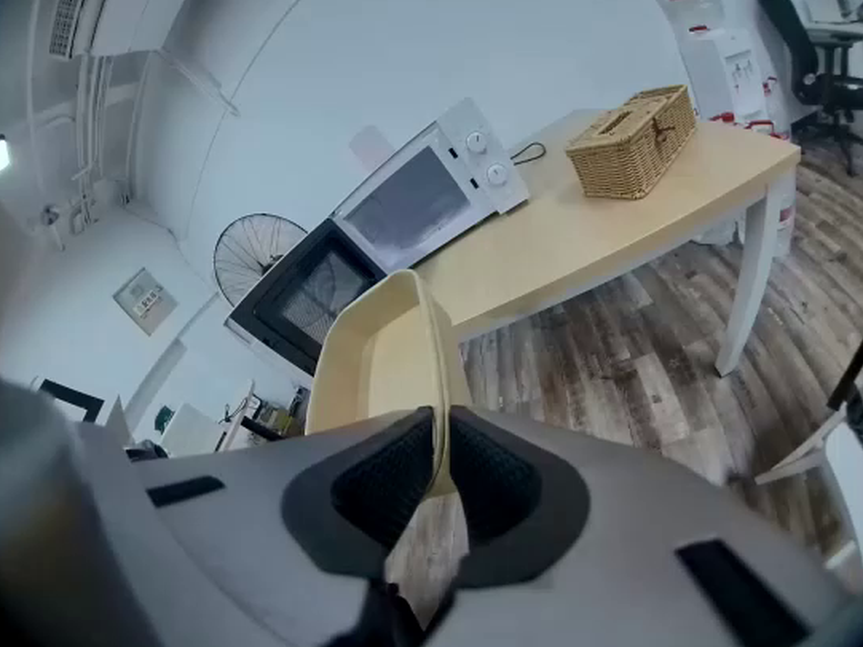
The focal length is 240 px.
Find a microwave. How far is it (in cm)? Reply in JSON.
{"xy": [455, 174], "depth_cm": 52.0}
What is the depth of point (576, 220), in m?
0.373
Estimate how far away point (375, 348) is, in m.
0.222
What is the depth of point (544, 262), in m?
0.357
